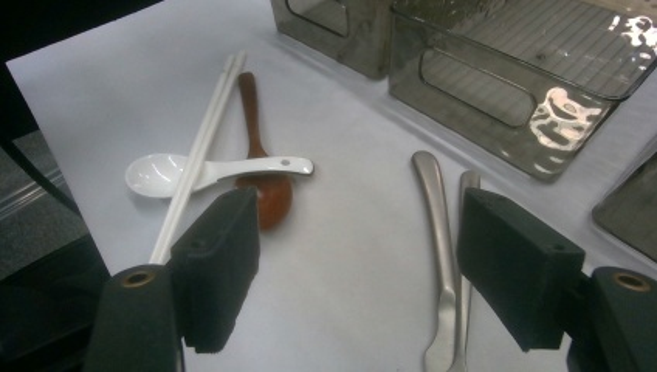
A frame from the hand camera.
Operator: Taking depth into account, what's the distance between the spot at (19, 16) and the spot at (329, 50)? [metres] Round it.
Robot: 0.67 m
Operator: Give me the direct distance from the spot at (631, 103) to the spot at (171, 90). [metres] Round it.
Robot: 0.40 m
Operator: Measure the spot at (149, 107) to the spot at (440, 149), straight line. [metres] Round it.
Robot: 0.26 m
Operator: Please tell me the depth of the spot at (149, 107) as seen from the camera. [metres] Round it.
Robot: 0.31 m
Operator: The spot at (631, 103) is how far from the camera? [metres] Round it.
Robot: 0.27 m
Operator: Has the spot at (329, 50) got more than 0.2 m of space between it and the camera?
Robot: yes
